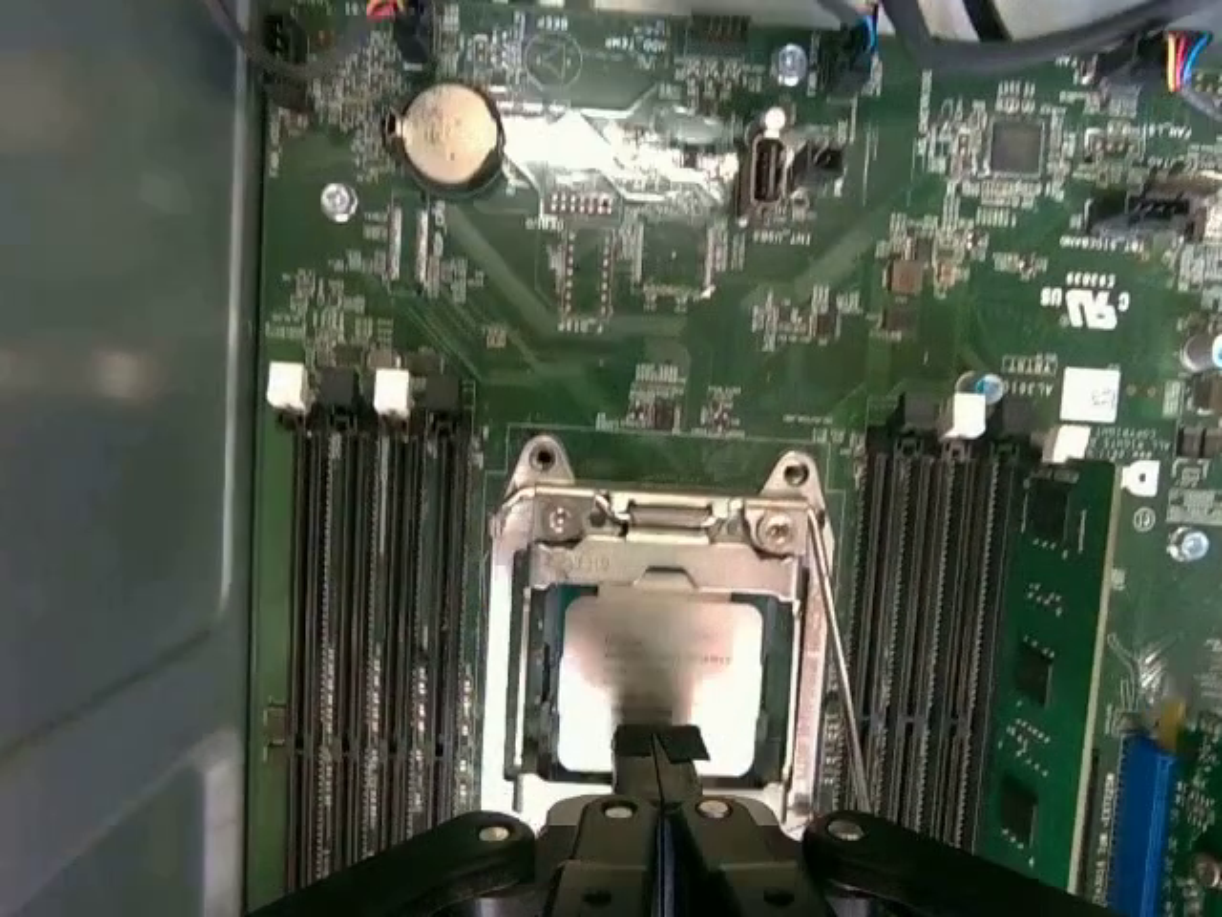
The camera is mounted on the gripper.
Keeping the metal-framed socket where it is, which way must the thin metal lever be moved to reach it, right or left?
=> Left
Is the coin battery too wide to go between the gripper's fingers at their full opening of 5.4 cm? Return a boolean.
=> False
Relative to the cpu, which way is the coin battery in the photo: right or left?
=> Left
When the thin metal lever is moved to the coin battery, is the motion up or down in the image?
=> Up
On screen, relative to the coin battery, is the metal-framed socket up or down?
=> Down
